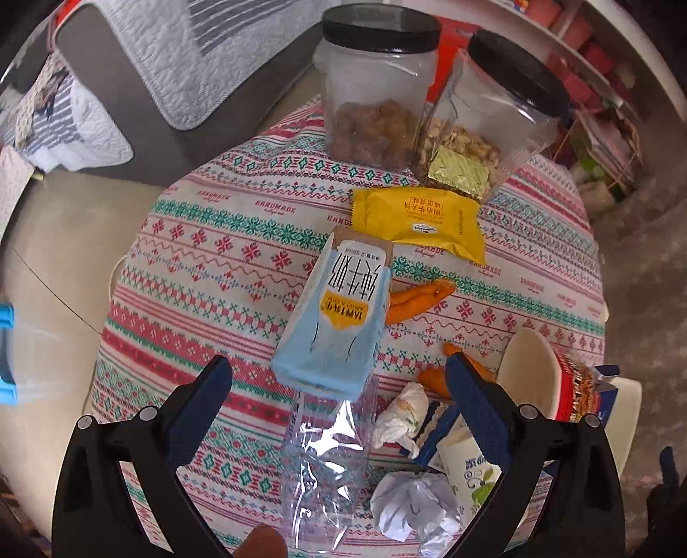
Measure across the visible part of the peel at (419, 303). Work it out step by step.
Real size ≈ 2.3 cm
Edge pixels: (414, 286), (423, 313)
Size in pixels = √((423 − 414)² + (313 − 286)²) = 28 px
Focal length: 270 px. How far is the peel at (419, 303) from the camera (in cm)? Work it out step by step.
Depth = focal length × real size ÷ size in pixels = 270 × 2.3 ÷ 28 = 22.2 cm
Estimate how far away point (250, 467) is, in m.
0.175
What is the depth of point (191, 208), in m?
0.231
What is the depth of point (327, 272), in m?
0.170
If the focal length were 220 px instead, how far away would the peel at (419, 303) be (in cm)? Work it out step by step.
Depth = focal length × real size ÷ size in pixels = 220 × 2.3 ÷ 28 = 18.1 cm
